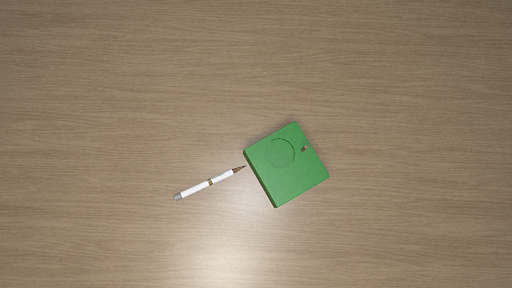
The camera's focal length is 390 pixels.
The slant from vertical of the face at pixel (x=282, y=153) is 90 deg.
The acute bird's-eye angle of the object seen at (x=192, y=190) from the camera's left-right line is 25 deg.
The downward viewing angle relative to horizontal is 79 deg.
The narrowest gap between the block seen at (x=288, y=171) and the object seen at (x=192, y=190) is 0.5 cm.
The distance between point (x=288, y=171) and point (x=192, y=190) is 13.8 cm.
